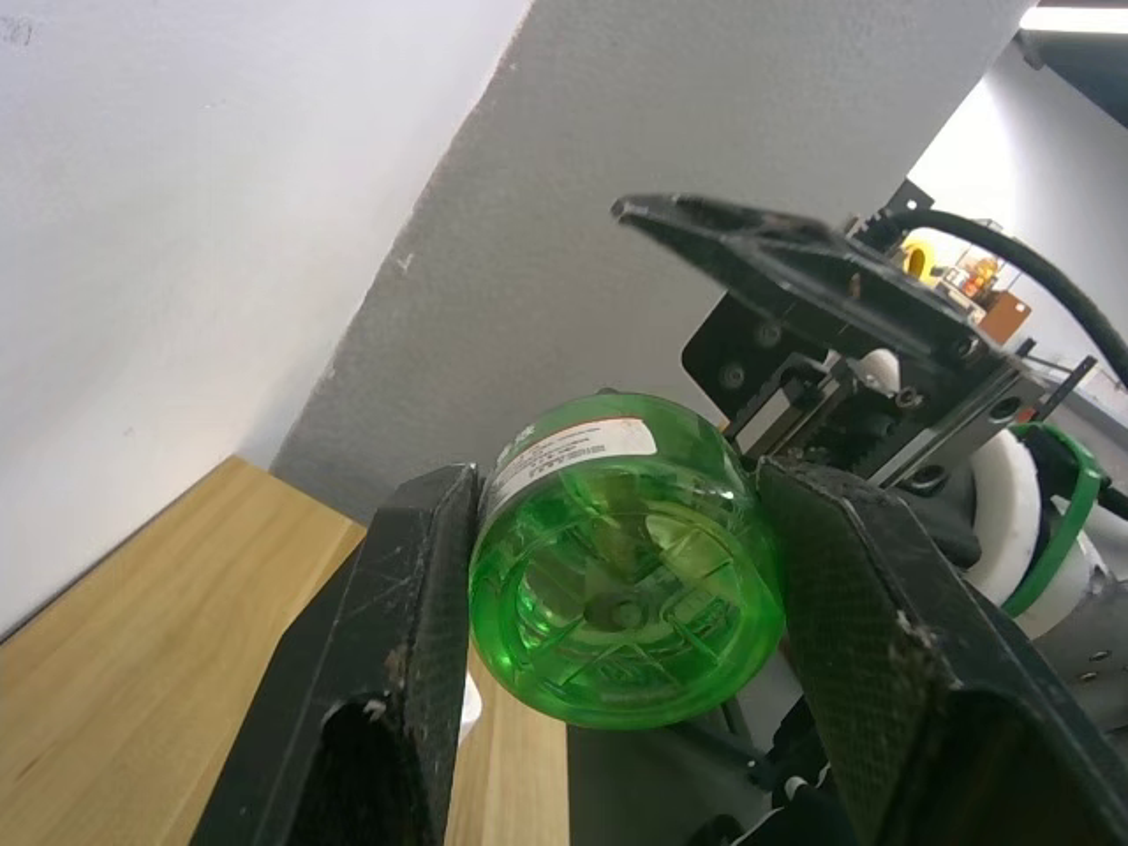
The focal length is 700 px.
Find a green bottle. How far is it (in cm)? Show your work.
Pixel: (626, 587)
Endpoints: (627, 393), (627, 728)
Apparent span = 728 − 393 = 335 px
True span ≈ 4.9 cm
Depth = focal length × true span / apparent span = 700 × 4.9 / 335 = 10.2 cm
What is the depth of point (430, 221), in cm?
59.9
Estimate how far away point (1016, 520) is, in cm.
15.6
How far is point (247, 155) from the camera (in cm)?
26.3
